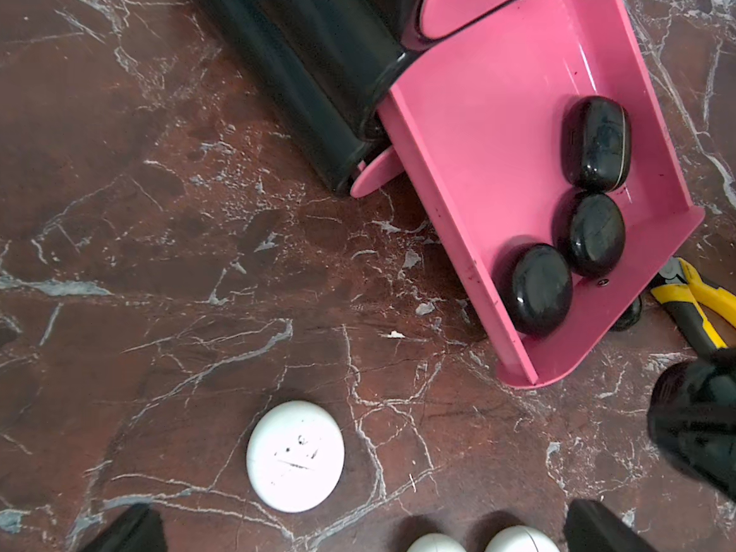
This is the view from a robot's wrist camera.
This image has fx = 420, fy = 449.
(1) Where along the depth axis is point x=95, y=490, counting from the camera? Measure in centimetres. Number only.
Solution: 20.2
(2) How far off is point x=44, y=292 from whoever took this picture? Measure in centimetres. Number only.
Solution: 22.0
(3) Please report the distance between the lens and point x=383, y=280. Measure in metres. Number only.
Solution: 0.271
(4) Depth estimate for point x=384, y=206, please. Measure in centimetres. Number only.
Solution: 28.6
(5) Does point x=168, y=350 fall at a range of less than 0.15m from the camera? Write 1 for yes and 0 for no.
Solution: 0
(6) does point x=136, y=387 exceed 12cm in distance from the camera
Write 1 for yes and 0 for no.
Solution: 1
